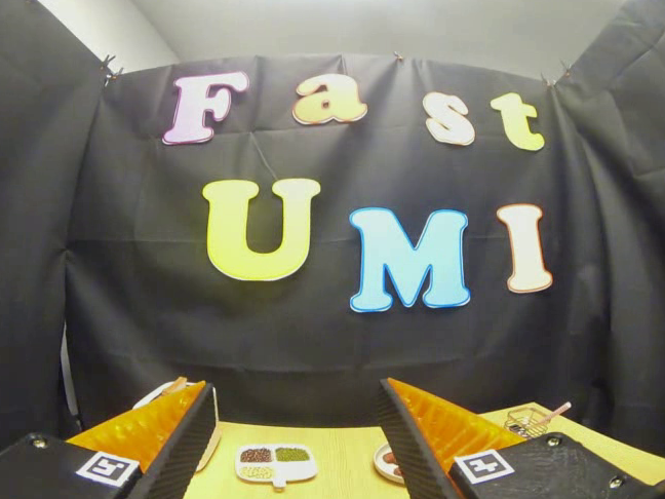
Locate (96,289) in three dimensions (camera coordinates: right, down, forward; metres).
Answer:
(-0.643, 0.125, 0.756)

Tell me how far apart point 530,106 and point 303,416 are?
54.56 inches

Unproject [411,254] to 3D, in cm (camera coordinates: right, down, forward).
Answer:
(20.0, 1.3, 84.0)

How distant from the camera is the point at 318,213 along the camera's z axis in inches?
33.20

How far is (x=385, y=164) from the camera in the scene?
2.924 feet

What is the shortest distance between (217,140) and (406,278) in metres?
0.68

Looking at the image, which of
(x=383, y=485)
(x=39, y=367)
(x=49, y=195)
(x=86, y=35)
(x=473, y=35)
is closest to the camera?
(x=383, y=485)

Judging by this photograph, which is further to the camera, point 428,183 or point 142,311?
point 428,183

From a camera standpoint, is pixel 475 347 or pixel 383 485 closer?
pixel 383 485

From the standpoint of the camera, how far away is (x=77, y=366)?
703 millimetres

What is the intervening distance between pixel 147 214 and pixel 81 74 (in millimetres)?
724

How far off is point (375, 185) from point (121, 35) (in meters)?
1.70

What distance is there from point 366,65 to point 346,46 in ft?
3.57

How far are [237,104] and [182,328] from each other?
0.76 metres

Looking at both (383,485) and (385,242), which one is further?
(385,242)

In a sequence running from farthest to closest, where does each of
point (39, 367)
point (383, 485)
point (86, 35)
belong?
1. point (86, 35)
2. point (39, 367)
3. point (383, 485)

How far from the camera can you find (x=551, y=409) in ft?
2.56

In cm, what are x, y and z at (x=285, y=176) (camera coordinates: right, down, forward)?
(-12.0, -22.3, 86.2)

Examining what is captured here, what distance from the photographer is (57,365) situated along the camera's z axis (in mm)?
661

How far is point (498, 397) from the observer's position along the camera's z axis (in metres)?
0.78

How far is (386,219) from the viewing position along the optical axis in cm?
85.4

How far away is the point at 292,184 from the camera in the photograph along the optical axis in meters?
0.85

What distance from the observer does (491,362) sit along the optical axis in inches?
31.51
